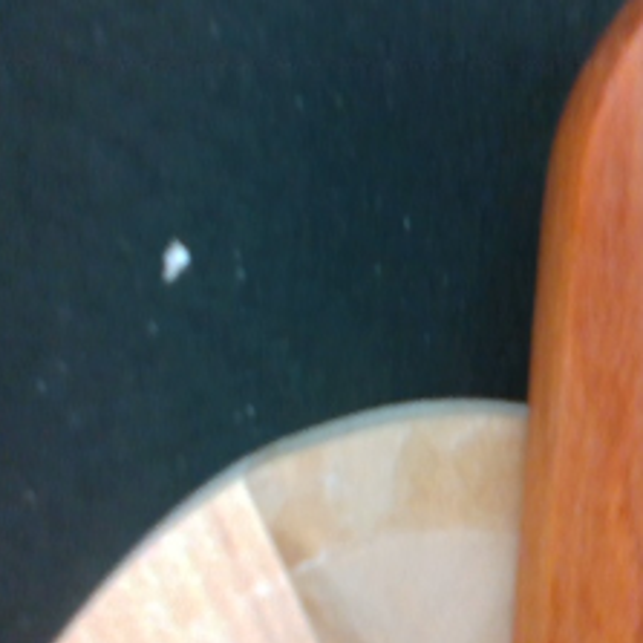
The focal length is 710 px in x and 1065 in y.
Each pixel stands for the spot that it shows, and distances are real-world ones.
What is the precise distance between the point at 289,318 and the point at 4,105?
0.118 ft

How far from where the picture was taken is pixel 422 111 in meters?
0.081

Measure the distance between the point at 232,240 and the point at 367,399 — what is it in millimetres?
20

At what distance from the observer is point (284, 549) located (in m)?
0.073

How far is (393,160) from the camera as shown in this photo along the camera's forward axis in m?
0.082

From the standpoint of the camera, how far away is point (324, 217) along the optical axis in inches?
3.23

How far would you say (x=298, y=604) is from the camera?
74 mm

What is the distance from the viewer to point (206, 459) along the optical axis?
8.3 centimetres

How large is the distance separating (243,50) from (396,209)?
0.021 m

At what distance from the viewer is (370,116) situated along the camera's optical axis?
81mm

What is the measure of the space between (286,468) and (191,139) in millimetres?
28

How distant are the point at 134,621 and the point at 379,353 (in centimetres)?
3.3

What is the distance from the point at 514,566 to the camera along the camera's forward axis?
2.88 inches

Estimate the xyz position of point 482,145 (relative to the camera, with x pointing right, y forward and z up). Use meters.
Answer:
(0.019, 0.082, 0.014)

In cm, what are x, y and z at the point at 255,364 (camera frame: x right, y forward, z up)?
(-0.8, 8.3, -0.3)

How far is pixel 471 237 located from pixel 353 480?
0.080 ft

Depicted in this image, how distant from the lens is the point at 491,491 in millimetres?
73

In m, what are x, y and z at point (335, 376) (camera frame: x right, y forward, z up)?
(0.002, 0.083, -0.004)
